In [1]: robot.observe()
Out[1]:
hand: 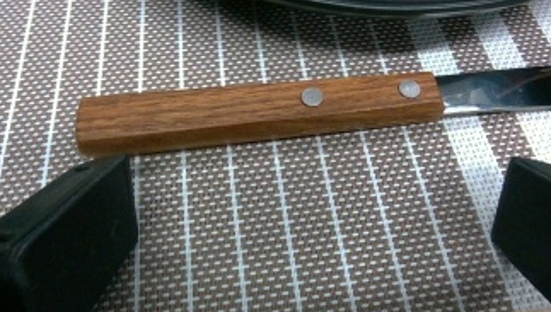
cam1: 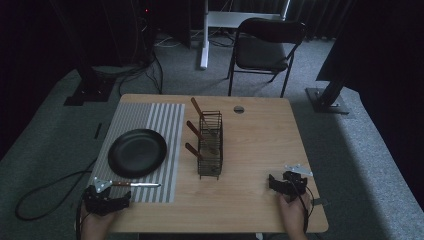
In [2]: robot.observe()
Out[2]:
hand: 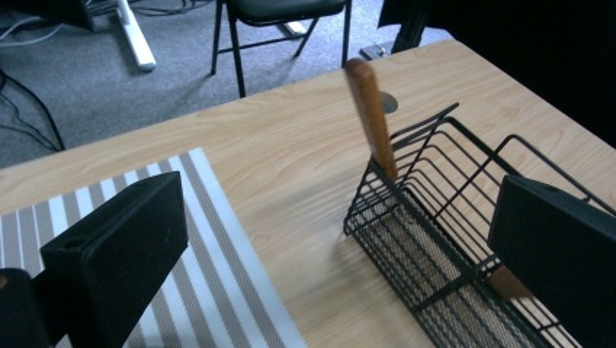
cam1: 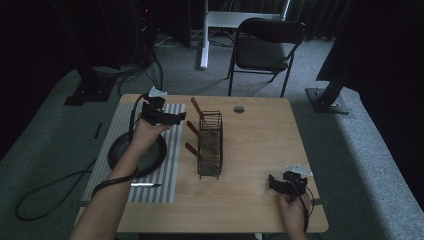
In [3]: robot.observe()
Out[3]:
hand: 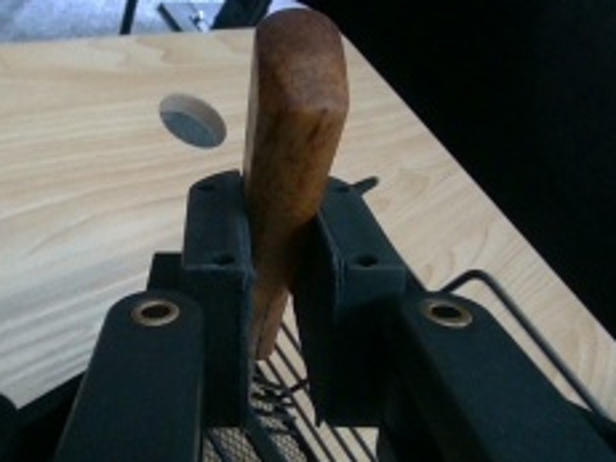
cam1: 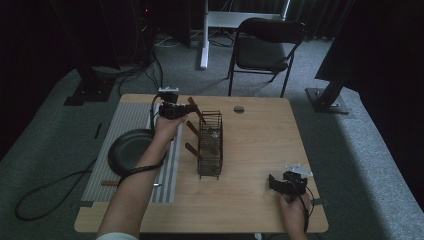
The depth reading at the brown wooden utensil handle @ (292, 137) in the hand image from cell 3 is 8.0 cm.
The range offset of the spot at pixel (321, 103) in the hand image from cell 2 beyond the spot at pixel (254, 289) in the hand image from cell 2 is 15.7 cm.
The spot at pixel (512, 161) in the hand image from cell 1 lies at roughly 7.9 cm from the camera.
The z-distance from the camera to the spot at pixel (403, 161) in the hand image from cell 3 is 50.0 cm.
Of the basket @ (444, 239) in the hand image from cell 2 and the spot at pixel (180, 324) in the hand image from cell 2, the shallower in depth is the basket @ (444, 239) in the hand image from cell 2.
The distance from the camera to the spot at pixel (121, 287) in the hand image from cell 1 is 9.1 cm.
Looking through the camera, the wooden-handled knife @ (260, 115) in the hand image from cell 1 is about 9.8 cm away.
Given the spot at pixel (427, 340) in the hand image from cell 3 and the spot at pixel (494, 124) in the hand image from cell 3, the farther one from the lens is the spot at pixel (494, 124) in the hand image from cell 3.
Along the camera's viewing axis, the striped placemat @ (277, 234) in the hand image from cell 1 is 9.6 cm out.
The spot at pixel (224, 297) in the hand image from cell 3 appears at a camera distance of 7.8 cm.
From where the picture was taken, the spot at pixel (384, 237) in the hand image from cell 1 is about 9.5 cm away.
